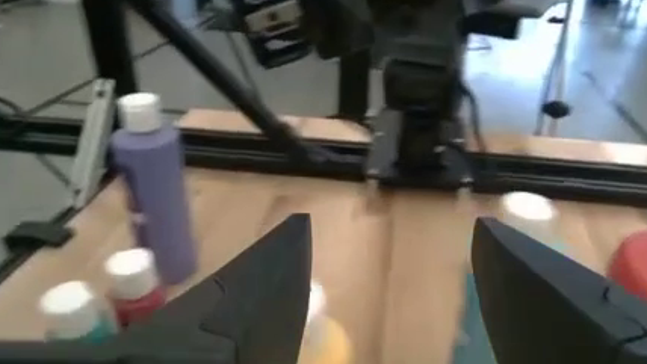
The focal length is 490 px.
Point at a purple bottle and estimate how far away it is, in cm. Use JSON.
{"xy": [148, 153], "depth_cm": 36.4}
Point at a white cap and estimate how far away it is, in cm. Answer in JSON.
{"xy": [141, 117], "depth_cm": 36.2}
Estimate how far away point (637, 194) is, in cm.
56.3
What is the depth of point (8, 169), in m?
2.182
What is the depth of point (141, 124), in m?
0.364
